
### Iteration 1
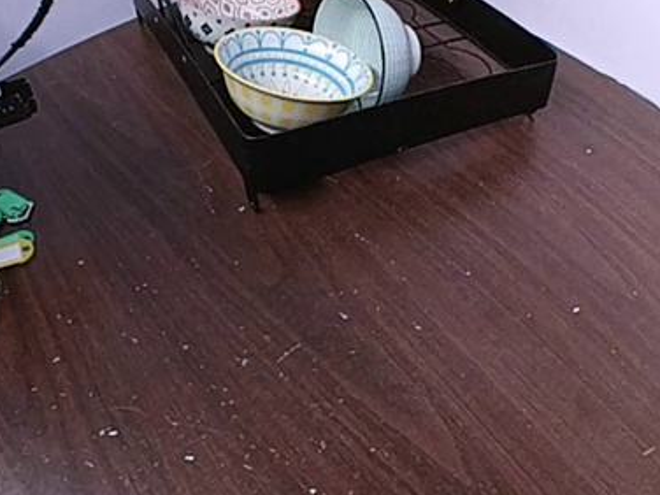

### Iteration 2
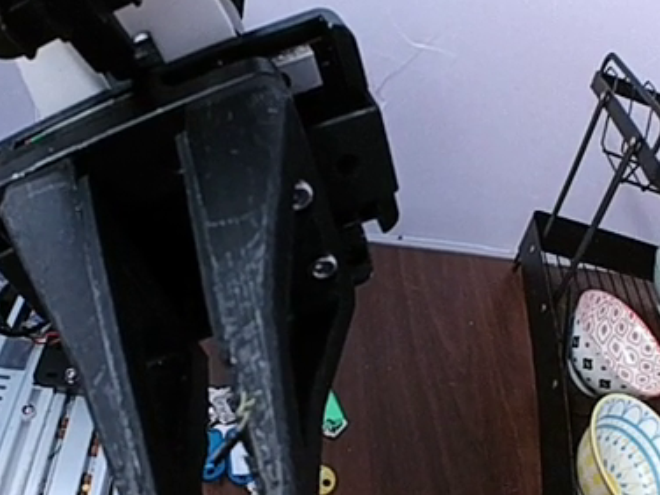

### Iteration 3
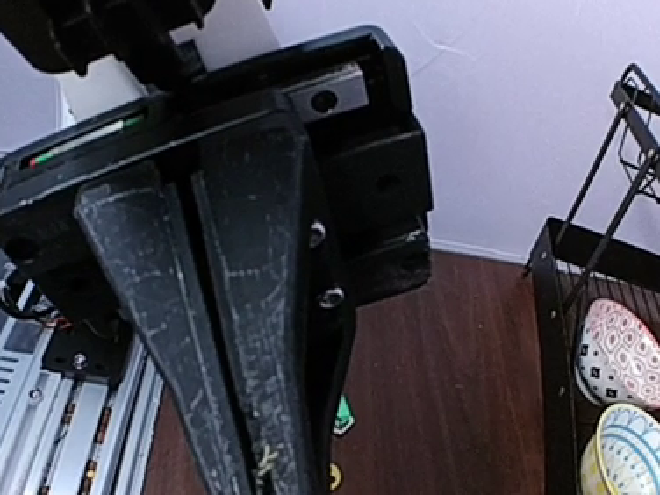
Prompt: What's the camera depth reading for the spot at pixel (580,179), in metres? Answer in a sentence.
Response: The spot at pixel (580,179) sits 0.689 meters from the camera.

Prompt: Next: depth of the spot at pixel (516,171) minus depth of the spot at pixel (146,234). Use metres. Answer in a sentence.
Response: The depth of the spot at pixel (516,171) exceeds that of the spot at pixel (146,234) by 0.580 meters.

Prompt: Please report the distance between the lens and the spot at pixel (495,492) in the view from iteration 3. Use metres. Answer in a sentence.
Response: The estimated depth of the spot at pixel (495,492) in the view from iteration 3 from the camera is 0.441 meters.

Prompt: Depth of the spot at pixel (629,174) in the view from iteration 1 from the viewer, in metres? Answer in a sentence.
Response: The image puts the spot at pixel (629,174) in the view from iteration 1 at a depth of 0.474 meters.

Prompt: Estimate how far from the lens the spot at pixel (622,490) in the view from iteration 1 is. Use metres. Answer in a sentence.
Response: The distance from the camera to the spot at pixel (622,490) in the view from iteration 1 is 0.299 meters.

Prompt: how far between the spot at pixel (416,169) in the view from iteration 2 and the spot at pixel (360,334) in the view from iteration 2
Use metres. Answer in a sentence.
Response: Between the spot at pixel (416,169) in the view from iteration 2 and the spot at pixel (360,334) in the view from iteration 2, the distance is 0.231 meters.

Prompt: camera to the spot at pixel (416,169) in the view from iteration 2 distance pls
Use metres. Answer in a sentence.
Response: The depth of the spot at pixel (416,169) in the view from iteration 2 is 0.689 meters.

